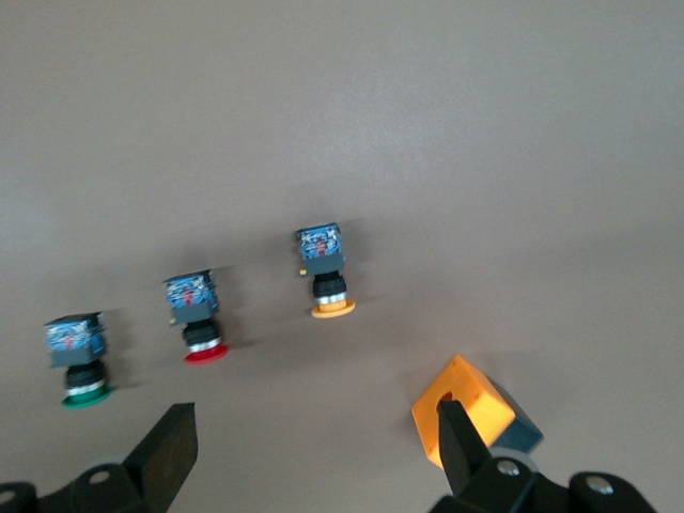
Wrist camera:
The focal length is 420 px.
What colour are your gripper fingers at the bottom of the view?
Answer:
Your gripper fingers are black.
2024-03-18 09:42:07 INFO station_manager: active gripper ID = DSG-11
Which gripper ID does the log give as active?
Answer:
DSG-11
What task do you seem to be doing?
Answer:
Possibly picking up or placing the orange and dark blue-grey block
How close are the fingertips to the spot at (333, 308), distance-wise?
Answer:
Around 7.8 in
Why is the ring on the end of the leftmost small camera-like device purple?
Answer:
The ring on the leftmost device isn't purple; it's green.
